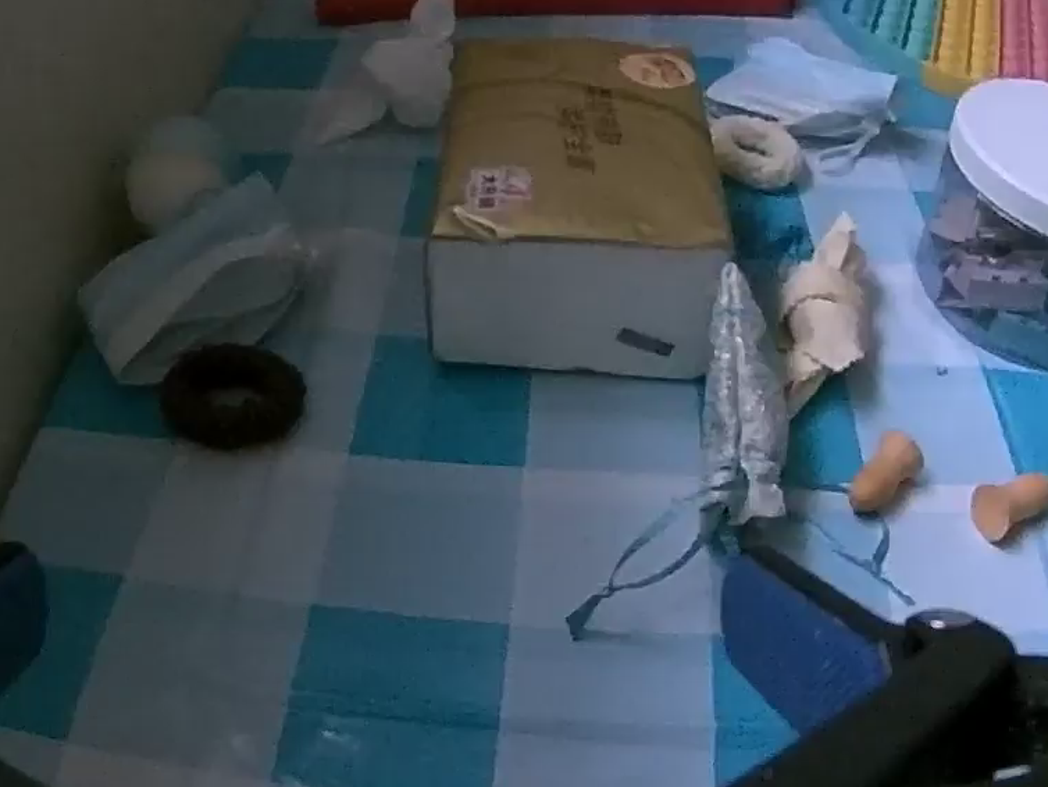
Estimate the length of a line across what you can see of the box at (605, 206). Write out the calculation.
Physical span ≈ 9.0 cm
Opposite edges: (436, 194), (727, 216)
Apparent span = √((727 - 436)² + (216 - 194)²) = 292 px
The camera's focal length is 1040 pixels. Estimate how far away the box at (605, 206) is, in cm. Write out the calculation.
Depth = focal length × physical span / apparent span = 1040 × 9.0 / 292 = 32.1 cm
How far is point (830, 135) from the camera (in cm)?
42.8
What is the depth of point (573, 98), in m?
0.355
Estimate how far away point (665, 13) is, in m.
0.539
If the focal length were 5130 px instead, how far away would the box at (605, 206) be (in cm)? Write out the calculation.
Depth = focal length × physical span / apparent span = 5130 × 9.0 / 292 = 158.1 cm
